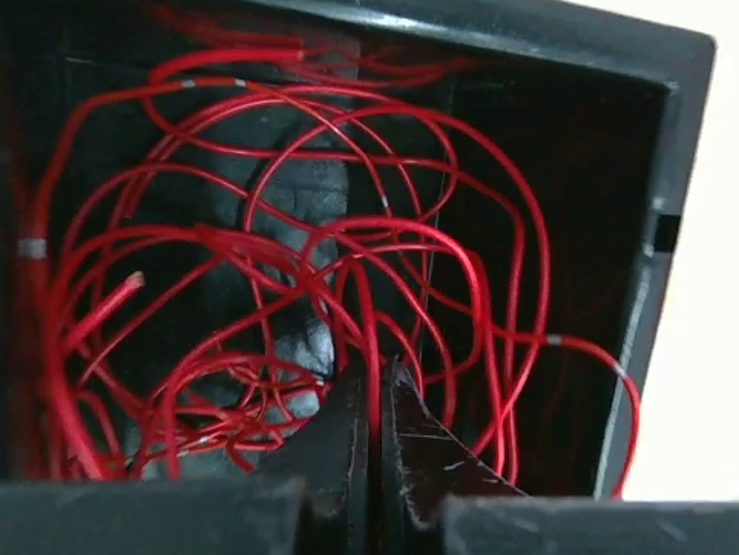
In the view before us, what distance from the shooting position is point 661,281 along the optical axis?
11.2 centimetres

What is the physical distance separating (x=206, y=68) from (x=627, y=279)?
10.3 cm

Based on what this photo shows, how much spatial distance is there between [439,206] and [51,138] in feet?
0.32

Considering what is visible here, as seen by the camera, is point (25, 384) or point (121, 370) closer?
point (25, 384)

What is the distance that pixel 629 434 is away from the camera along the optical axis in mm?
119

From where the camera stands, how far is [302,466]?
8.3cm

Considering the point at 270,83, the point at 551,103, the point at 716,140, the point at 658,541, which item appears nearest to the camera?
the point at 658,541

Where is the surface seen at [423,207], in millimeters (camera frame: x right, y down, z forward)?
(15, -20, 170)

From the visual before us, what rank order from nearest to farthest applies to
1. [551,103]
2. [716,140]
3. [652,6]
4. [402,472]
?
[402,472] → [551,103] → [652,6] → [716,140]

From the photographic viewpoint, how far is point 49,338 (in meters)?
0.12

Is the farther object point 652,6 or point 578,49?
point 652,6

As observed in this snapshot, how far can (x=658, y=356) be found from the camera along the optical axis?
0.23 meters

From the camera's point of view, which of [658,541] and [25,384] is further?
[25,384]

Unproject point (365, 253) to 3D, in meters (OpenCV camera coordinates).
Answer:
(-0.001, -0.006, 0.159)

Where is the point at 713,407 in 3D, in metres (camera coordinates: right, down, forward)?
(0.143, 0.054, 0.243)

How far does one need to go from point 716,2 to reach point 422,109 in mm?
123

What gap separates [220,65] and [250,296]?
57 mm

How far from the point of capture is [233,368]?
15.7 cm

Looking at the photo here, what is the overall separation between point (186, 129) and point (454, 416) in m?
0.10

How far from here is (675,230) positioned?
11.0 cm

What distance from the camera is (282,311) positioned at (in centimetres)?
16.1

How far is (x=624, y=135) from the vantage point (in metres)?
0.11

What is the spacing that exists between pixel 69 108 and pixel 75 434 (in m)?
0.07
